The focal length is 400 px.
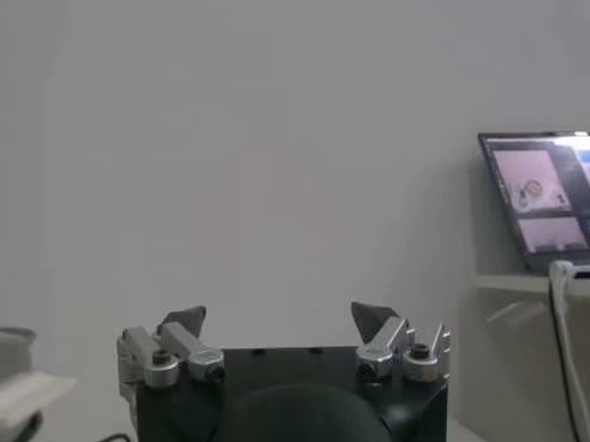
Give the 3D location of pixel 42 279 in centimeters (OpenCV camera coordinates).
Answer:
(-39.1, 9.0, 58.5)

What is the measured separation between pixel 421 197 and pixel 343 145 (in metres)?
0.160

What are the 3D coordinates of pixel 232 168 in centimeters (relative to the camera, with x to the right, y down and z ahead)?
(-10.2, -8.5, 64.0)

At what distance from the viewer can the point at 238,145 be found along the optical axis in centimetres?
64.3

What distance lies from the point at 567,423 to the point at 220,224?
560 millimetres

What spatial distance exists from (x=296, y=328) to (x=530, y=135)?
0.517 m

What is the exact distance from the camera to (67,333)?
584 millimetres

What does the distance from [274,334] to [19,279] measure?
40.5cm

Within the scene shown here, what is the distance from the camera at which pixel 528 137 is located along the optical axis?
0.700 m

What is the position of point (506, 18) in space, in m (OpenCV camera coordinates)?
(0.385, -0.369, 0.748)

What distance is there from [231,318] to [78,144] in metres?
0.368

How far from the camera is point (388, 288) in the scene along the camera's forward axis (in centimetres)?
66.6

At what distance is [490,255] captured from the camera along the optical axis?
2.309 feet

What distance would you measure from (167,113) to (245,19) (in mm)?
203

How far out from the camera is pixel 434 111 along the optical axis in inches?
27.73

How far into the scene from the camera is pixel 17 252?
1.904 feet

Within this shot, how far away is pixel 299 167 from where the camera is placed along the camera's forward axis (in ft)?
2.139

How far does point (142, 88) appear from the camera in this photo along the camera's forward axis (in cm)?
62.7

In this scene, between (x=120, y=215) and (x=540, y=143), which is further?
(x=540, y=143)

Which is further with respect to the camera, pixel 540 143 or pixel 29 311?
pixel 540 143
